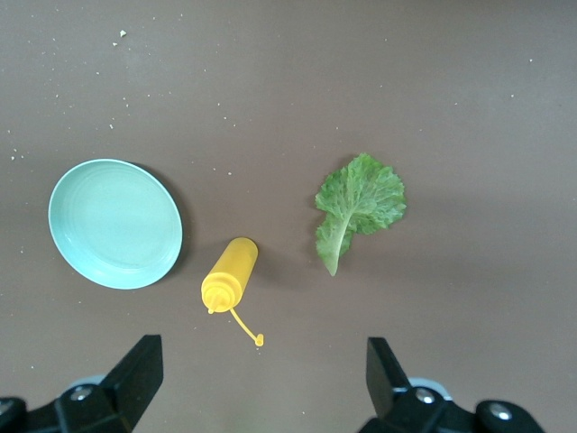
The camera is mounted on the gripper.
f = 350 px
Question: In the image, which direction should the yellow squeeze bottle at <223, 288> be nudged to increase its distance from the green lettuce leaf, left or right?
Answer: left

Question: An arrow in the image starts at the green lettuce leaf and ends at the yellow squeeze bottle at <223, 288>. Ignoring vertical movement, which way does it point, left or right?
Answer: left

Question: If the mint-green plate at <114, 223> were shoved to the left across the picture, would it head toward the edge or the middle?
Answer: the edge

